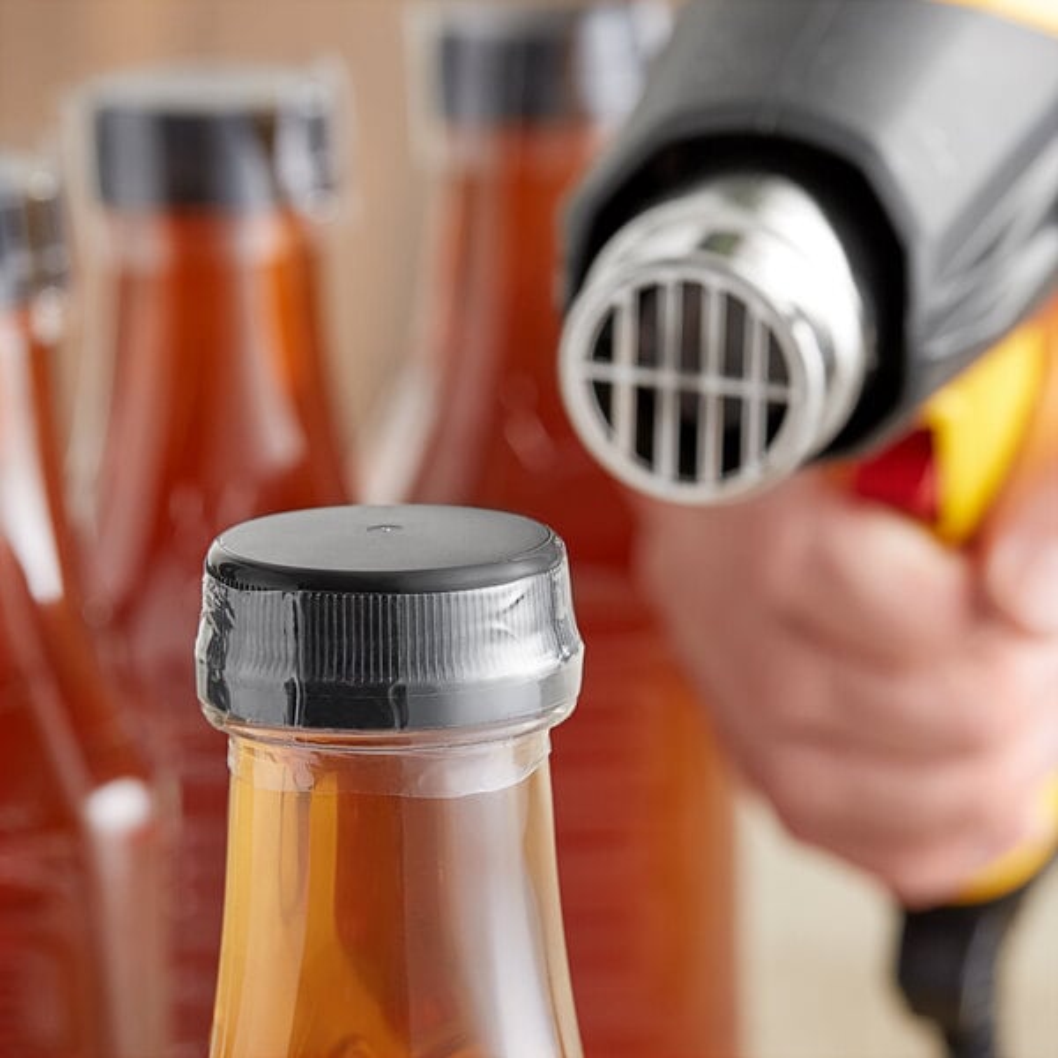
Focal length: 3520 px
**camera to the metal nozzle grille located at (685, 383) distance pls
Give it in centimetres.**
46.9 cm or so.

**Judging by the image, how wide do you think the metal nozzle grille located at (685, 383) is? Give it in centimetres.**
Approximately 3.4 cm.

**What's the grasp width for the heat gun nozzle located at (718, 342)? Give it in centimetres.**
I'd put it at 3.9 cm.

